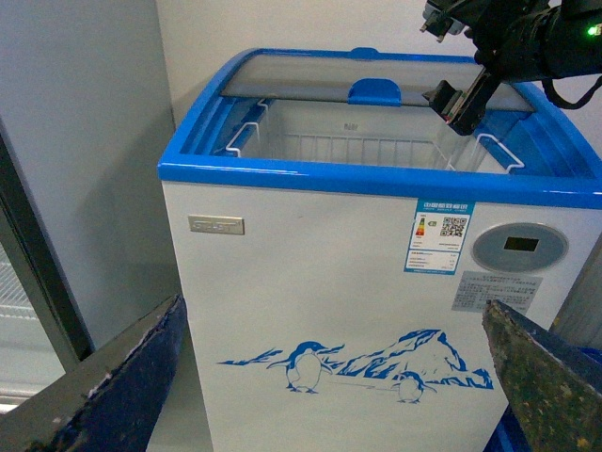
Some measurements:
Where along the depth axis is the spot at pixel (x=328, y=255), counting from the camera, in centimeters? Around 47.0 centimeters.
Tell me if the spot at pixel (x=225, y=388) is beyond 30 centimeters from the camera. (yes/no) Yes.
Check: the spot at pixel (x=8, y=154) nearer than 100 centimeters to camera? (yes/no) Yes.
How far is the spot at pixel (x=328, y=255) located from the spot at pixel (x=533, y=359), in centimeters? Around 38.9 centimeters.
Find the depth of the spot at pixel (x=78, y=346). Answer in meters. Around 0.669 meters.
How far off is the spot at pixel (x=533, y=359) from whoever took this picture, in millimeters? Around 81 millimeters.
